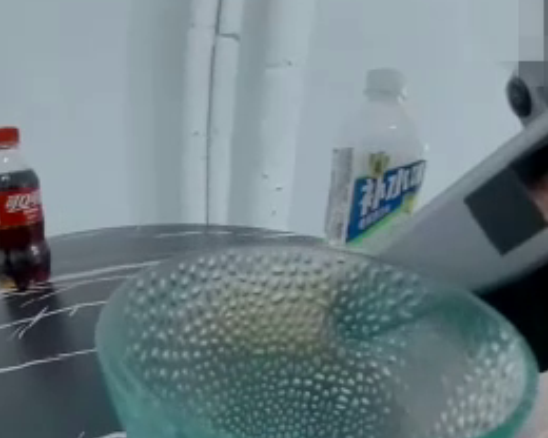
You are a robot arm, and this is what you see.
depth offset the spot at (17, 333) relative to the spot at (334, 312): 12 cm
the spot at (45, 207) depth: 67 cm
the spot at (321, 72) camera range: 76 cm
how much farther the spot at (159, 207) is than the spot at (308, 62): 13 cm
